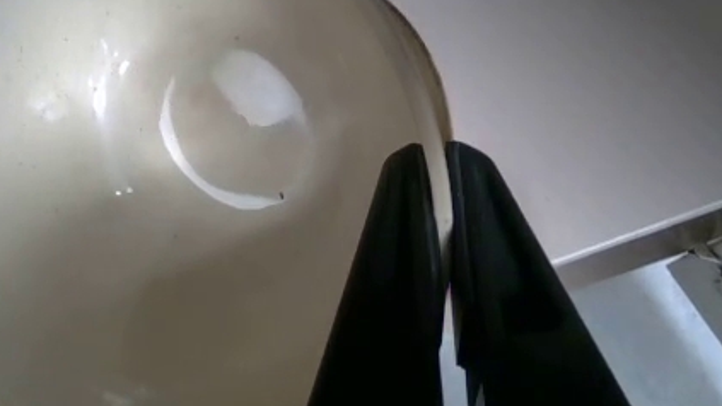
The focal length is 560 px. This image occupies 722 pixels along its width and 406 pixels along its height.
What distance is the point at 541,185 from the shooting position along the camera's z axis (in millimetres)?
185

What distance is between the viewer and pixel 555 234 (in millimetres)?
185

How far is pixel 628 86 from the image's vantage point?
0.180 metres

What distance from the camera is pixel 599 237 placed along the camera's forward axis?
18.2 cm

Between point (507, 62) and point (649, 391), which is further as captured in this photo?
point (649, 391)

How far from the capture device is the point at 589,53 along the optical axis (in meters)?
0.182

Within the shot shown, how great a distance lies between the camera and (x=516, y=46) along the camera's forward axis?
0.614ft

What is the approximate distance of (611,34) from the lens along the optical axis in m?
0.181

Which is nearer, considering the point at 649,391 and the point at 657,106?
the point at 657,106

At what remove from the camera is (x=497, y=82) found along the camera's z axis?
188 mm

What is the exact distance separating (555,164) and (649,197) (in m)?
0.032

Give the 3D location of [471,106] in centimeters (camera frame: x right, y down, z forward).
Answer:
(3.9, -3.3, 18.9)

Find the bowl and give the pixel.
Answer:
(108, 125)

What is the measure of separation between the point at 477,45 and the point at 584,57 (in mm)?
36

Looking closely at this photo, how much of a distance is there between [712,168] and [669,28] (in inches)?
1.91

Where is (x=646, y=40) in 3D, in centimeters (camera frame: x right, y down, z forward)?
(9.6, -5.5, 17.9)

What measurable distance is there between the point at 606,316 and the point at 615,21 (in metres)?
0.394
